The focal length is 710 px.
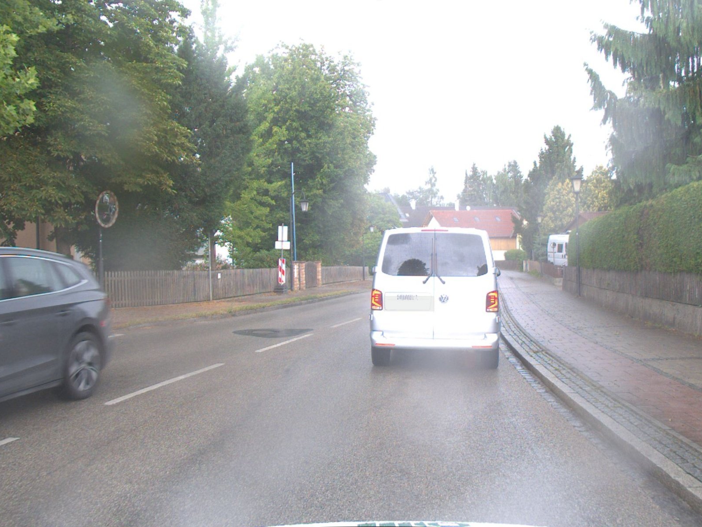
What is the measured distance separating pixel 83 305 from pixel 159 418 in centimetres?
176

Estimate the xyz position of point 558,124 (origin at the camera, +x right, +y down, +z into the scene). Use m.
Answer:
(16.63, -10.57, 56.23)

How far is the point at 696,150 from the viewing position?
653 inches

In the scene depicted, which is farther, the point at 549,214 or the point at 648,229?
the point at 549,214

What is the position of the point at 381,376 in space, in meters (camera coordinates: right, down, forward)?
(0.41, 1.44, 9.44)

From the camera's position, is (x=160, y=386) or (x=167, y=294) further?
(x=167, y=294)

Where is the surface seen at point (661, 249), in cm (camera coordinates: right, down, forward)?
(637, -27, 1432)

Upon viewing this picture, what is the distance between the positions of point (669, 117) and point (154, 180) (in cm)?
1284

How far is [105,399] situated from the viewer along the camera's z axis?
7.91 meters

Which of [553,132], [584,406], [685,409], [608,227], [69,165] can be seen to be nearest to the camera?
[685,409]

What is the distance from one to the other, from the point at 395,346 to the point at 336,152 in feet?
106

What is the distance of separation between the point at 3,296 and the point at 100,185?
14.0 m

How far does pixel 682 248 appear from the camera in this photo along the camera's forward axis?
1299cm

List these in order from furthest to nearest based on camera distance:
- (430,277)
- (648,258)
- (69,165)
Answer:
(69,165) → (648,258) → (430,277)

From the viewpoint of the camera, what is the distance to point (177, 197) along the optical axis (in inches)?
868

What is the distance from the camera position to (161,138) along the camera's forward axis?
62.4ft

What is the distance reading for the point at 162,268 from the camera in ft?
72.2

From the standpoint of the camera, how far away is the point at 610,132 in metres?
19.0

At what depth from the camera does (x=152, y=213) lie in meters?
21.3

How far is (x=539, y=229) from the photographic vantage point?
55.3 metres

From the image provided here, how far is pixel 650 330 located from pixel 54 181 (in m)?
13.4

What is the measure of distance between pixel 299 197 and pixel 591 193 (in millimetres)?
23388

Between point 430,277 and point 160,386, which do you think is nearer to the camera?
point 160,386
